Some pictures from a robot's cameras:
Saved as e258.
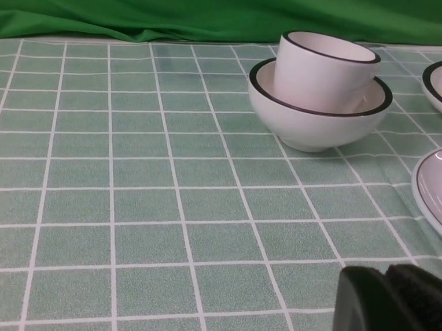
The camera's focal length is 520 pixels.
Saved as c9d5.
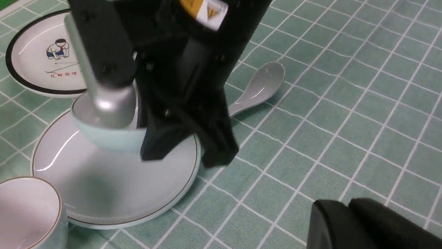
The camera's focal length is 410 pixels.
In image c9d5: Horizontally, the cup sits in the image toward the left.
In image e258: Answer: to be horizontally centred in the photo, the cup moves left.
